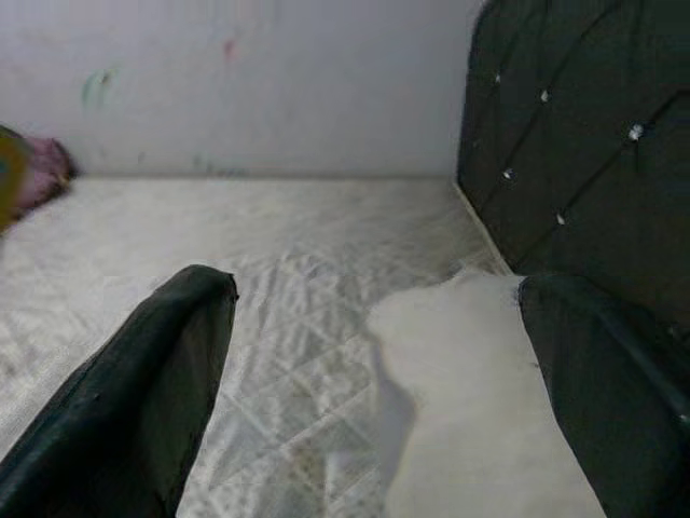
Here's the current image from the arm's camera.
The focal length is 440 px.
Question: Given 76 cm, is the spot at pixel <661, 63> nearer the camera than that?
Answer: Yes.

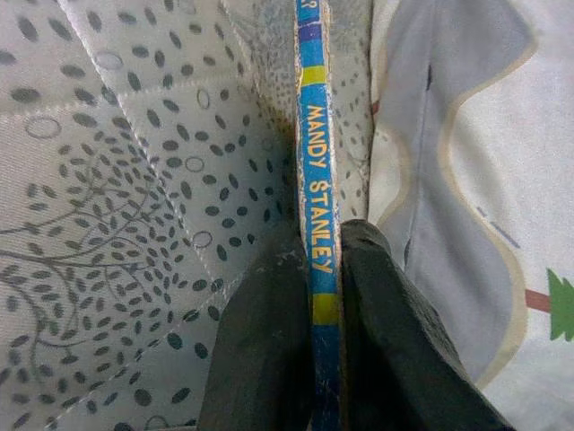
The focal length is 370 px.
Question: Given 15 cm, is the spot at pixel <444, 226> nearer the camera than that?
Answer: No.

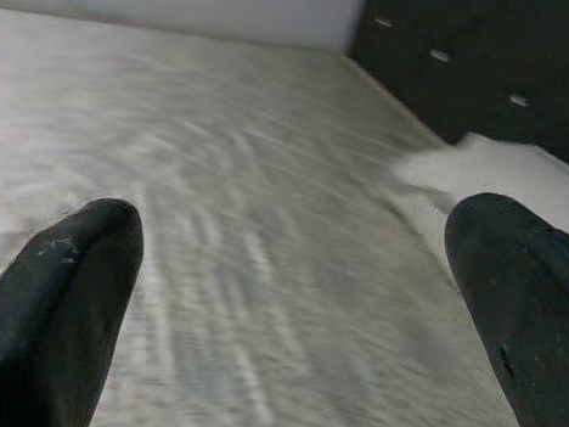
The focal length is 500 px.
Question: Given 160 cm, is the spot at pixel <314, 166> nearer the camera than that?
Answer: Yes.

